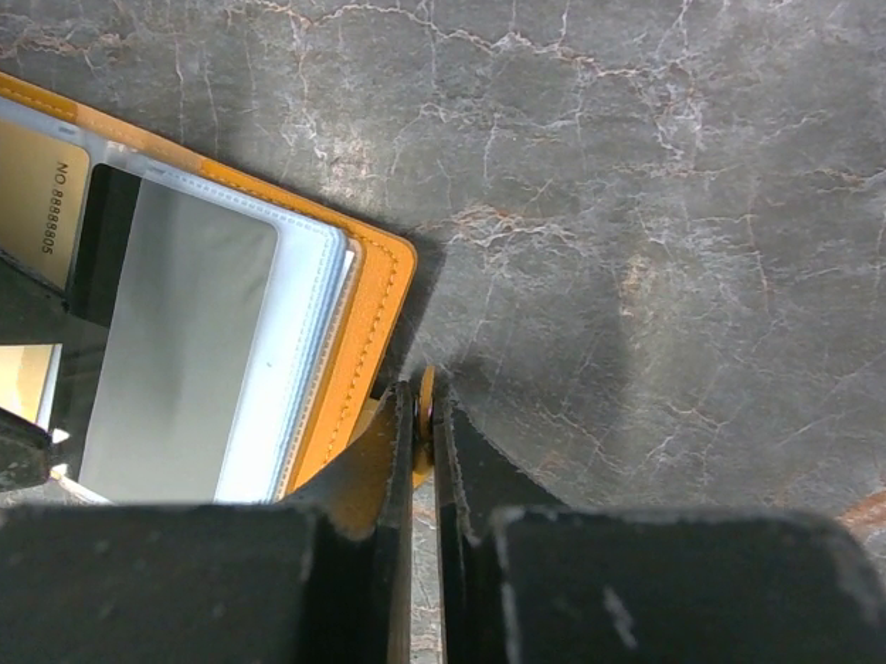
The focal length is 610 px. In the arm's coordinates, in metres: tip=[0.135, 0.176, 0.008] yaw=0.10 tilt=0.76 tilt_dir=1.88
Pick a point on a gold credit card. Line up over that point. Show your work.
Gold credit card: pixel (3, 173)
Going straight down, the gripper lands at: (429, 389)
Offset right in the picture: about -0.108 m
Offset up in the picture: about 0.055 m
Picture right, in the arm's axes = (cos(yaw), sin(yaw)) = (cos(0.10), sin(0.10)) = (0.995, 0.100)
Picture up, in the arm's axes = (-sin(yaw), cos(yaw)) = (-0.100, 0.995)
Move = offset right * picture right + offset up * picture up = -0.108 * (0.995, 0.100) + 0.055 * (-0.100, 0.995) = (-0.113, 0.044) m
Goal = tip + move = (0.135, 0.176) + (-0.113, 0.044) = (0.022, 0.220) m
Length of the move = sqrt((-0.113)^2 + 0.044^2) = 0.121 m
Lined up before moving (within 0.02 m)? 0.121 >= 0.02, so no
